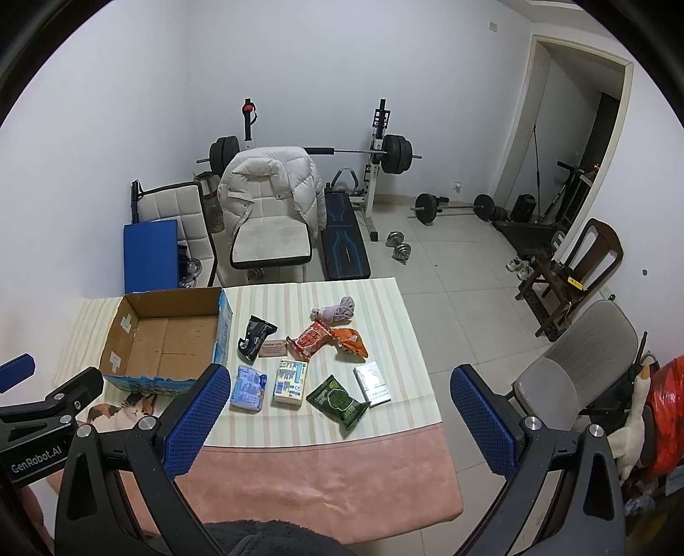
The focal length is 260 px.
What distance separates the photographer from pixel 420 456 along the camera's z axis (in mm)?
450

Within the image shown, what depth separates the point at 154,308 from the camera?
1.914ft

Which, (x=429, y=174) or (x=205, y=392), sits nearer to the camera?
(x=205, y=392)

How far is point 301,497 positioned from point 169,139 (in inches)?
69.76

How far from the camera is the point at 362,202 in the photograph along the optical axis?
213.3 cm

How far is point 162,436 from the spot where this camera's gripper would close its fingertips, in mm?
90

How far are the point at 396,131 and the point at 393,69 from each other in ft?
1.802

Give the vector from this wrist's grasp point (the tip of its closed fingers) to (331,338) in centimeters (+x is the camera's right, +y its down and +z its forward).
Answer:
(-1.6, 8.2, 50.0)

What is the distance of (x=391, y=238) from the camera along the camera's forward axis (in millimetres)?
1917

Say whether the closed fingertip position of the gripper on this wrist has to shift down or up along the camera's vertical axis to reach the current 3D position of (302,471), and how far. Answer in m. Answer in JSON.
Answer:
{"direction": "down", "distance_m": 0.321}

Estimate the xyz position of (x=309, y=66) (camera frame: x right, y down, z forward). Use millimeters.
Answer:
(-197, -1546, 1333)

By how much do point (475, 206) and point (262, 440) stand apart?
2812 millimetres

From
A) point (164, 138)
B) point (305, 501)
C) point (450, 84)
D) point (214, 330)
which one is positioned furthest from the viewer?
point (450, 84)

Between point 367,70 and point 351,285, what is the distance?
1.690 meters

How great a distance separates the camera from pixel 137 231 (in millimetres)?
899

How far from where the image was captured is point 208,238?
1.119 m

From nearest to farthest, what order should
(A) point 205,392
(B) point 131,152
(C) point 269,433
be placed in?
(A) point 205,392 < (C) point 269,433 < (B) point 131,152

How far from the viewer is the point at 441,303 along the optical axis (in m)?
1.644

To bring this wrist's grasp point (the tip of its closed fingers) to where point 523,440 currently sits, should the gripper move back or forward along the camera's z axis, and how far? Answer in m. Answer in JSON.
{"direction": "back", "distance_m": 0.069}

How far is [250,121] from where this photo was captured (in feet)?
4.654

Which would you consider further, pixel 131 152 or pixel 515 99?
pixel 515 99

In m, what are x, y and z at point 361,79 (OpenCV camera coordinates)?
(0.172, -1.520, 1.450)

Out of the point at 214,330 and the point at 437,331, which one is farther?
the point at 437,331

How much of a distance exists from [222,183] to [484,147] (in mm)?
2272

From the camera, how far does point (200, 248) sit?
113.5 cm

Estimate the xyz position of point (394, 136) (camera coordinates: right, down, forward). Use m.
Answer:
(0.392, -1.060, 1.575)

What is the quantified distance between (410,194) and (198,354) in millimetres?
2311
